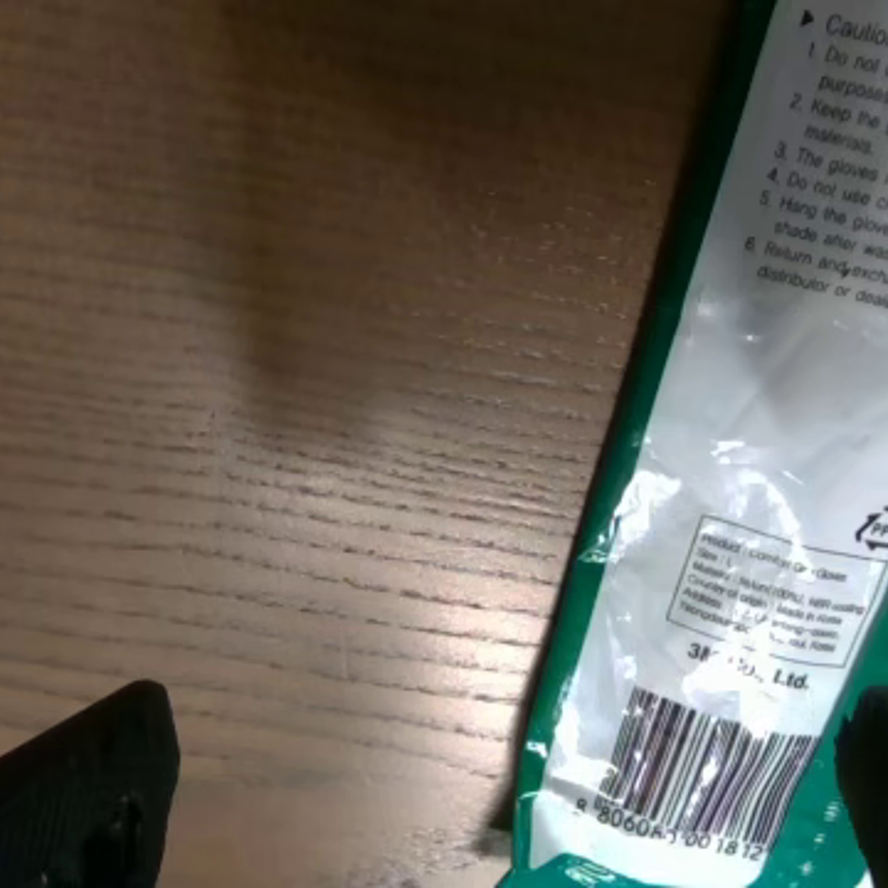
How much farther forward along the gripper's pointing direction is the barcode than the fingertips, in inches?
1.5 in

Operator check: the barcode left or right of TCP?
right

